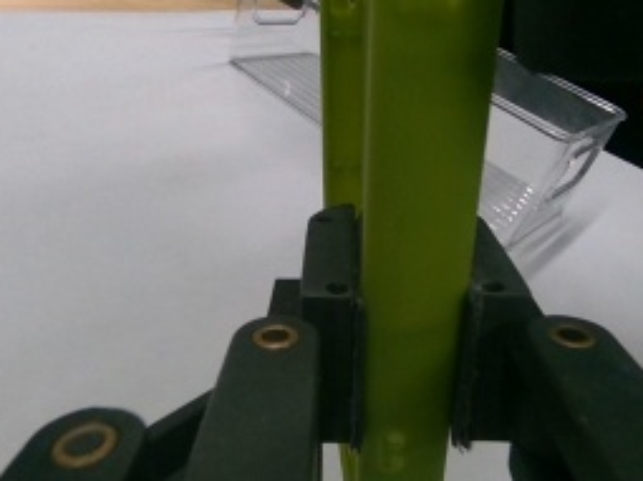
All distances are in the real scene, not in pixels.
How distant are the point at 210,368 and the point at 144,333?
2.7cm

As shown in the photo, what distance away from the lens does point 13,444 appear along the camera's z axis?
6.10 inches

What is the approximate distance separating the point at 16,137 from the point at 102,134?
1.56 inches

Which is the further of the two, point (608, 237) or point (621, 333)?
point (608, 237)

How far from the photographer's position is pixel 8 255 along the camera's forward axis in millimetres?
207

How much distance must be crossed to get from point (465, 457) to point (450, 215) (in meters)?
0.155

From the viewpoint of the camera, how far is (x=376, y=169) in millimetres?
60

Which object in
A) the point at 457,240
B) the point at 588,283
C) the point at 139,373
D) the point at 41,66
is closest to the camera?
the point at 457,240

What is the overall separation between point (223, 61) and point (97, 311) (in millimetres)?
265

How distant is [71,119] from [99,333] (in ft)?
0.498

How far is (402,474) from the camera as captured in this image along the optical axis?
0.086 m

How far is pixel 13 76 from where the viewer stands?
1.027 ft

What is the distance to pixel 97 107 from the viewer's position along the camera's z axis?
12.16 inches

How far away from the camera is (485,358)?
0.070m

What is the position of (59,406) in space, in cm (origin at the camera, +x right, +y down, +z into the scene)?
(-7.8, 5.0, 16.7)

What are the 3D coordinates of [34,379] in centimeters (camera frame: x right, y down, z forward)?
(-8.8, 4.3, 17.2)

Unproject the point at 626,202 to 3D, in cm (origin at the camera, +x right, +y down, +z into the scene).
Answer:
(22.6, -2.8, 39.7)

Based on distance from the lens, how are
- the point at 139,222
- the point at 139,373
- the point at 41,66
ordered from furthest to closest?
1. the point at 41,66
2. the point at 139,222
3. the point at 139,373

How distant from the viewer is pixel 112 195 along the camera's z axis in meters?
0.251

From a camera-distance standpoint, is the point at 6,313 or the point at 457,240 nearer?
the point at 457,240

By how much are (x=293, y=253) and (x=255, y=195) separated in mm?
46

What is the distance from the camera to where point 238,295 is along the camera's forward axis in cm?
22.2

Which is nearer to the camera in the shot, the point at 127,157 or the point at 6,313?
the point at 6,313
